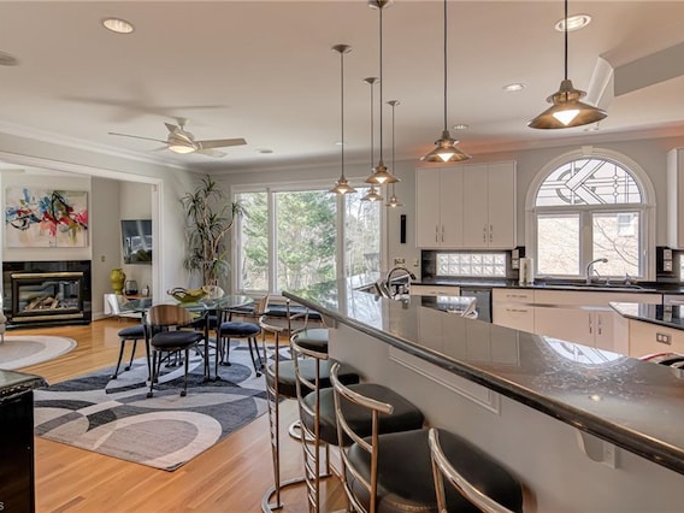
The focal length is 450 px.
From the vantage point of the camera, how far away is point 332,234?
689cm

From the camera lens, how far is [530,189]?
18.1ft

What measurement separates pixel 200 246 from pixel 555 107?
257 inches

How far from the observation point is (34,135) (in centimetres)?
497

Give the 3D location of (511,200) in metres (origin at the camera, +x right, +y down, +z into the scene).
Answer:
(2.05, -0.68, 5.45)

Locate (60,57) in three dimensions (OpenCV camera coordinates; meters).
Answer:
(-1.91, -1.35, 3.03)

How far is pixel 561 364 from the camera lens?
3.55 ft

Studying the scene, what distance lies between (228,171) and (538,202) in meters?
4.82

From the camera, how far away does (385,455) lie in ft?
4.47

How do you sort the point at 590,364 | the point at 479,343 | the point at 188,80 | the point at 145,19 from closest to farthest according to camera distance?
1. the point at 590,364
2. the point at 479,343
3. the point at 145,19
4. the point at 188,80

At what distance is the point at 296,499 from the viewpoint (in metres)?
2.50

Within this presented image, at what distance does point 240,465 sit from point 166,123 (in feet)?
11.1

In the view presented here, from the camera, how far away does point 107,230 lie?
839cm

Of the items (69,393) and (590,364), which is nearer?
(590,364)

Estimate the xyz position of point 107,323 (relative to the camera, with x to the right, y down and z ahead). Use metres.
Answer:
(-4.13, 1.18, 7.87)

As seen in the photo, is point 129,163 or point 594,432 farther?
point 129,163

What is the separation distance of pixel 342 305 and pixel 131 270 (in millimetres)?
7453

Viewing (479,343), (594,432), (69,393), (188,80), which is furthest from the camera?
(69,393)

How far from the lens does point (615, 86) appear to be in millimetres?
3141

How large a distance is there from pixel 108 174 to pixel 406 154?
4.00m

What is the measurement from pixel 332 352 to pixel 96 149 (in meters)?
4.72

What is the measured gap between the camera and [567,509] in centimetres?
108

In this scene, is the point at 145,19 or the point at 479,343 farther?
the point at 145,19
